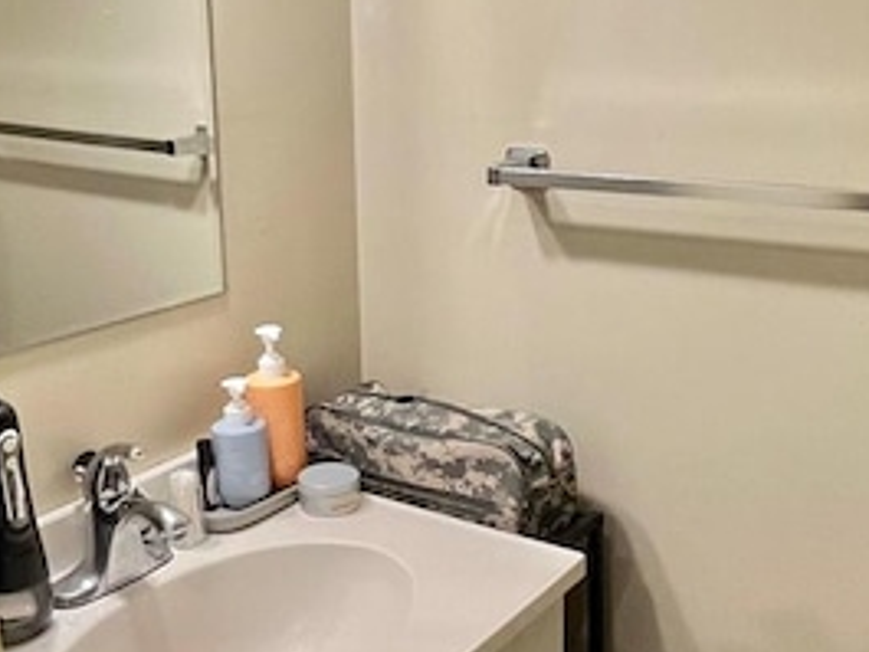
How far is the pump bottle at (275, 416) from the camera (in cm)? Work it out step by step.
Opposite edges: (255, 328), (294, 485)
Physical size: about 20.4 cm
Size in pixels = sqrt((294 - 255)^2 + (485 - 328)^2) = 162 px
Focal length: about 1130 px
Depth = focal length * physical size / size in pixels = 1130 * 20.4 / 162 = 142.3 cm
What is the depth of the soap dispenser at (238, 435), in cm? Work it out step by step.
Opposite edges: (231, 378), (245, 509)
Physical size: about 16.0 cm
Size in pixels = sqrt((245 - 231)^2 + (509 - 378)^2) = 132 px
Depth = focal length * physical size / size in pixels = 1130 * 16.0 / 132 = 137.0 cm
